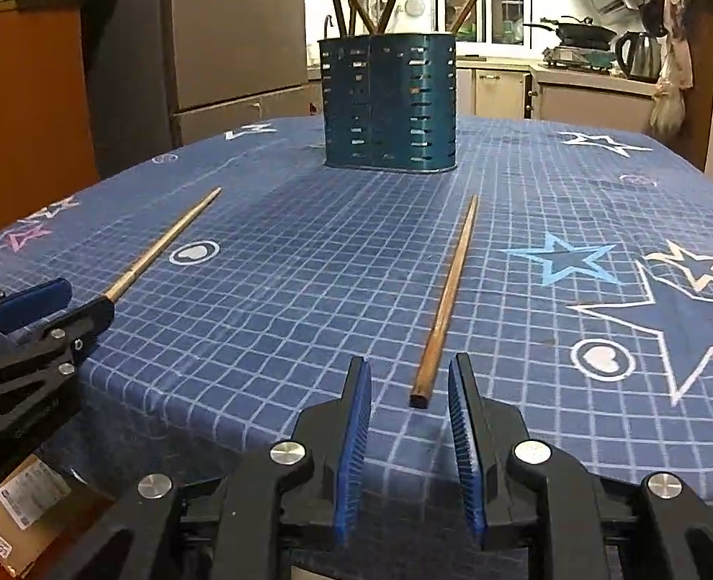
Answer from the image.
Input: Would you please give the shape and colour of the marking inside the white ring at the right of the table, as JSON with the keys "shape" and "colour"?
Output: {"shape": "heart", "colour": "white"}
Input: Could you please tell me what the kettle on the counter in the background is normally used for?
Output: Boiling water
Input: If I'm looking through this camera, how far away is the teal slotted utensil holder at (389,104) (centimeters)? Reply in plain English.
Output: The depth of the teal slotted utensil holder at (389,104) is 40.3 centimeters.
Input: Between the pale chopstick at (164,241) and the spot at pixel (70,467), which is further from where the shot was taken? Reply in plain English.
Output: Given the spot at pixel (70,467) and the pale chopstick at (164,241), the farther one from the lens is the pale chopstick at (164,241).
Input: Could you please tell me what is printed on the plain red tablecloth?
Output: The tablecloth is actually blue, with a white grid, stars and hearts.
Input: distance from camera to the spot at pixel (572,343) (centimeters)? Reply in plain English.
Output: The spot at pixel (572,343) lies at roughly 17.5 centimeters from the camera.
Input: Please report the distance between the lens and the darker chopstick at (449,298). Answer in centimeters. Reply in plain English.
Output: From the viewpoint of this photo, the darker chopstick at (449,298) is 20.6 centimeters away.
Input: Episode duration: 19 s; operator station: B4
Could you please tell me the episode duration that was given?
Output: 19 s
